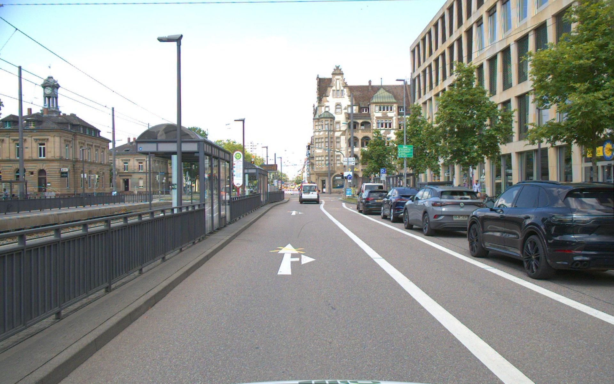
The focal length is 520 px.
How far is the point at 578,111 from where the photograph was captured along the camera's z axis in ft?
45.8

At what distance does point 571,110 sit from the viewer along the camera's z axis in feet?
49.5

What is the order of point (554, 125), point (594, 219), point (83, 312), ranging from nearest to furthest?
point (83, 312) → point (594, 219) → point (554, 125)

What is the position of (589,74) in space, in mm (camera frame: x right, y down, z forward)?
(8647, -3385, 16090)

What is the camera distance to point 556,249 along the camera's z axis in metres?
8.37

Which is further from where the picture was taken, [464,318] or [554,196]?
[554,196]

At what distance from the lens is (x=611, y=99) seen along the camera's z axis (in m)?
15.8

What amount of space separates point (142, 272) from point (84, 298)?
2.24 meters

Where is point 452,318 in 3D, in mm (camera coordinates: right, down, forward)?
(1648, 1453, 6084)

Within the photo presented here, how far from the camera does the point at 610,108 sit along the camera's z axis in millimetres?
14873

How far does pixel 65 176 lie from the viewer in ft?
259

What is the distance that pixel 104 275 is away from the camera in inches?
260

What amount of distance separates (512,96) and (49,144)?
6878cm

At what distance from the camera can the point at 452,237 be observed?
52.3 feet

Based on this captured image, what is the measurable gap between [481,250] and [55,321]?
9136 millimetres

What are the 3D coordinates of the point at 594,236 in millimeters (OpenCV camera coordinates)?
(4540, 721, 8313)

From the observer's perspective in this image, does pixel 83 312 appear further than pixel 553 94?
No

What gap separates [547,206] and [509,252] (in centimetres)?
180

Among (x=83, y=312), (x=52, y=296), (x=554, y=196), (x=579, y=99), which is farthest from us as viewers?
(x=579, y=99)

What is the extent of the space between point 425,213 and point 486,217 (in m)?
5.67

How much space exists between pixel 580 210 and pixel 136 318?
6955 mm

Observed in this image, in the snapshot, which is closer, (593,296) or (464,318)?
(464,318)

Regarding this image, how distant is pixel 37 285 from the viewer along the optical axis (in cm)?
483
